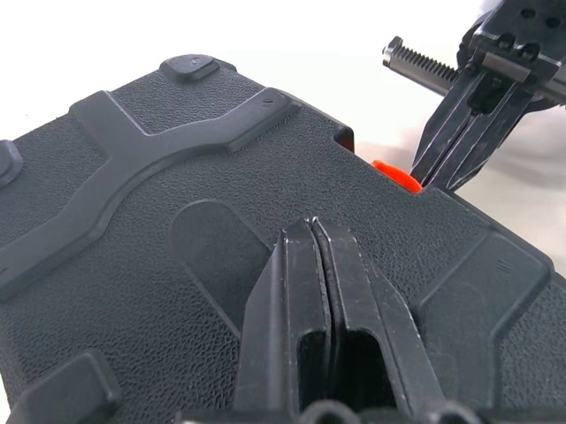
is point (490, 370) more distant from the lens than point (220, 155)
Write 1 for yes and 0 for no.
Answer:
0
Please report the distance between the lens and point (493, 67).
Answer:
~141 millimeters.
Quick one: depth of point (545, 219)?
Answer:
~158 millimeters.
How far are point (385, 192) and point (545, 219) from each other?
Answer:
~94 millimeters.
